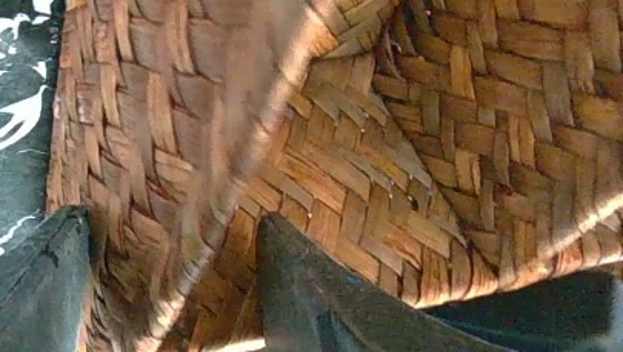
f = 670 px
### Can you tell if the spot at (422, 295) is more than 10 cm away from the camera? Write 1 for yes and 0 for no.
1

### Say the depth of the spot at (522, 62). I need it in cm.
17.4 cm

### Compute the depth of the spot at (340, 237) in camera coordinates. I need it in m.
0.170 m

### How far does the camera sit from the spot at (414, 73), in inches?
7.7 in

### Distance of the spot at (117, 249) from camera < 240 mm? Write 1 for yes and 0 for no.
1

